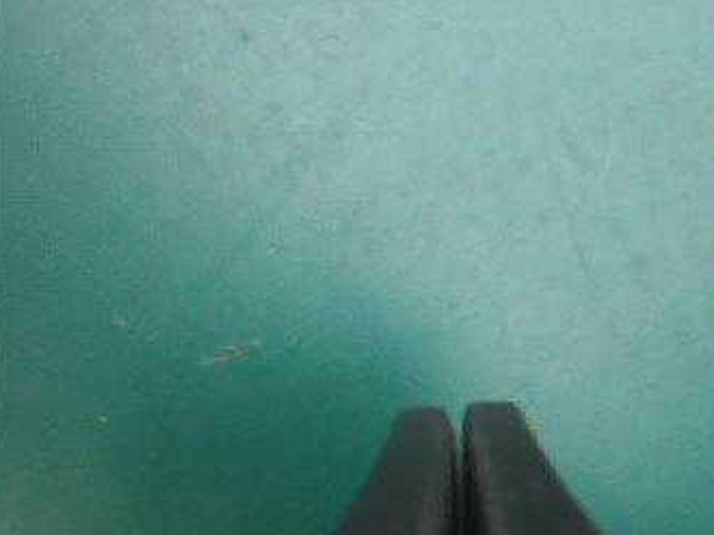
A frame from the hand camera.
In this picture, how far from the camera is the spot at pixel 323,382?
6.6 inches

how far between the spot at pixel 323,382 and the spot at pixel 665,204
2.5 inches

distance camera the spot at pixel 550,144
6.8 inches

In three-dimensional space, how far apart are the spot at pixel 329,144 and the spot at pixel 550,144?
1.4 inches

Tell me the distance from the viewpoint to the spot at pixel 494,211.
6.8 inches

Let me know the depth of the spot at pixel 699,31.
6.9 inches

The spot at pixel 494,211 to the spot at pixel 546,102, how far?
0.8 inches

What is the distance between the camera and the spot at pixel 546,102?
6.8 inches

